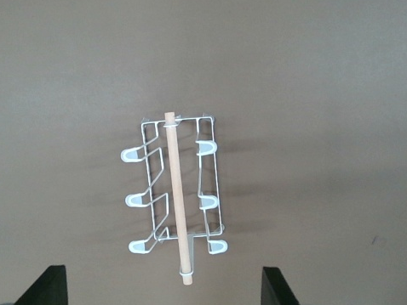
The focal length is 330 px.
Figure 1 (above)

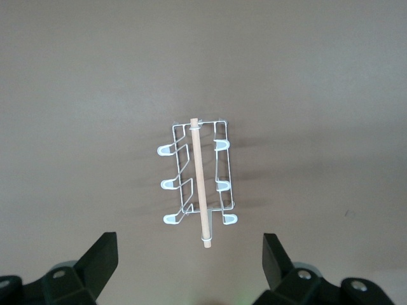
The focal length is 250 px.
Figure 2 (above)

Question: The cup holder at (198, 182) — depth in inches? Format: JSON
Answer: {"result_in": 18}

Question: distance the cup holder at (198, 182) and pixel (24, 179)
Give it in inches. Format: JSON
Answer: {"result_in": 20}

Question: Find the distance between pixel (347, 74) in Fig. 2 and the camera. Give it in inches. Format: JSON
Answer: {"result_in": 23}

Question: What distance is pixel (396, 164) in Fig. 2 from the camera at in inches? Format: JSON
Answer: {"result_in": 24}

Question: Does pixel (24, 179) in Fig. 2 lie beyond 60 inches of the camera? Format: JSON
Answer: {"result": false}

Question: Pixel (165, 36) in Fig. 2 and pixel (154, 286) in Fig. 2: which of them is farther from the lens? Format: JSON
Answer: {"result": "pixel (154, 286) in Fig. 2"}

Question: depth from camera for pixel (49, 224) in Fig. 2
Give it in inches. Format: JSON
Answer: {"result_in": 26}

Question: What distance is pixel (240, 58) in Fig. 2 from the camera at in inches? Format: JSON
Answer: {"result_in": 23}

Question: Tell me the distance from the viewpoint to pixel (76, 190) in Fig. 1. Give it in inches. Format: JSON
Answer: {"result_in": 25}

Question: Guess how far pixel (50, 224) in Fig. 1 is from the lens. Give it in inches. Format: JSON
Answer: {"result_in": 25}

